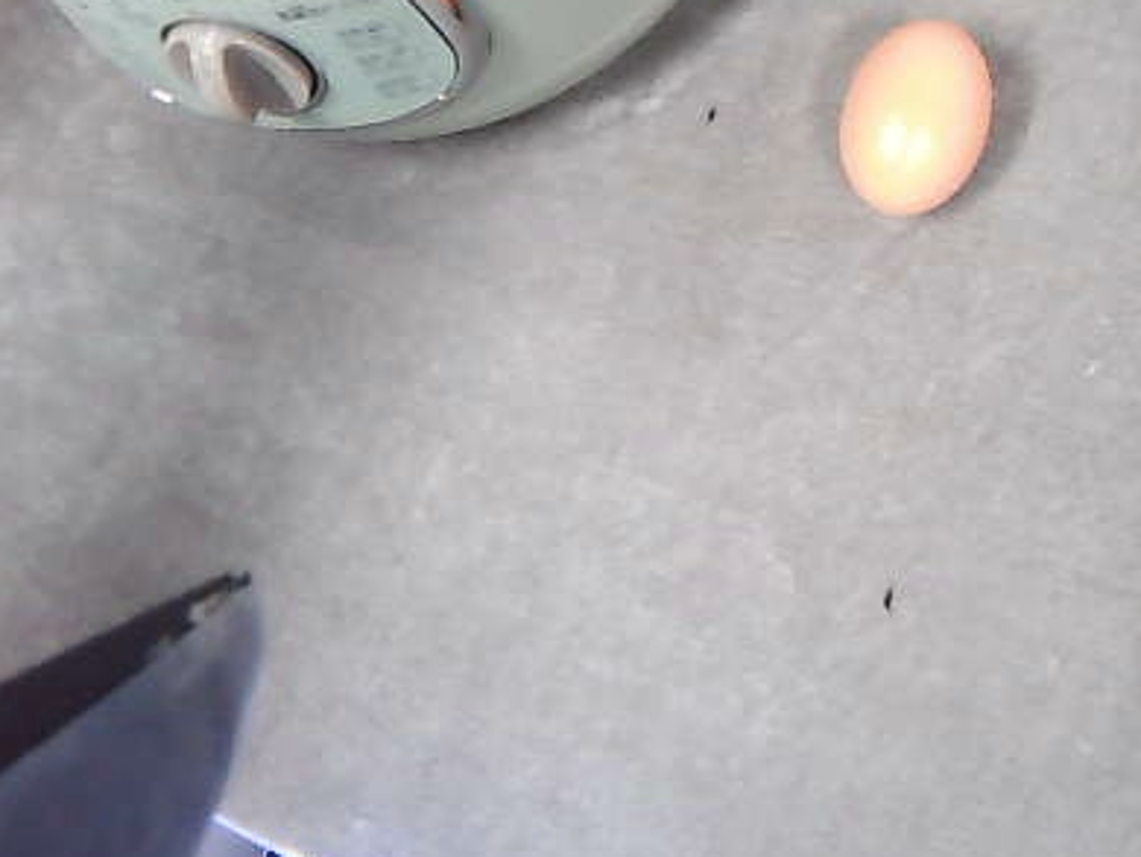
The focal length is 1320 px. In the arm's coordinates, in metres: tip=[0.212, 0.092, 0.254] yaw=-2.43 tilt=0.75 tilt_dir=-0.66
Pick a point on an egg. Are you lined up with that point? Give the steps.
Egg: pixel (917, 109)
Spot straight below the gripper: (894, 764)
Gap right in the image ~ 0.013 m
Gap up in the image ~ 0.175 m
Image right, in the arm's axes = (cos(yaw), sin(yaw)) = (cos(-2.43), sin(-2.43)) = (-0.757, -0.653)
Image up, in the arm's axes = (-sin(yaw), cos(yaw)) = (0.653, -0.757)
Move = gap right * image right + gap up * image up = 0.013 * (-0.757, -0.653) + 0.175 * (0.653, -0.757) = (0.104, -0.141) m
Target = tip + move = (0.212, 0.092) + (0.104, -0.141) = (0.316, -0.049) m
Distance to move = sqrt(0.104**2 + (-0.141)**2) = 0.175 m
Lined up (within 0.02 m)? 0.175 >= 0.02, so no
